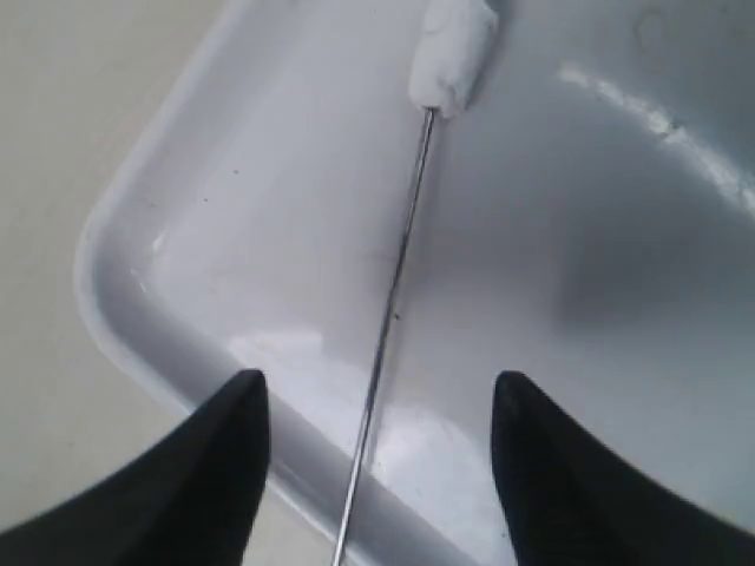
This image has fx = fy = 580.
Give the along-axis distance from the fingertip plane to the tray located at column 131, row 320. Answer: 5.0 cm
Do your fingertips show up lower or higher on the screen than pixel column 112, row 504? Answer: higher
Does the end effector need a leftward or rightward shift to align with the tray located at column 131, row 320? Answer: left
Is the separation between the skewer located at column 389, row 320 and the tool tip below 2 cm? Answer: no
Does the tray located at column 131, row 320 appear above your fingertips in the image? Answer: yes
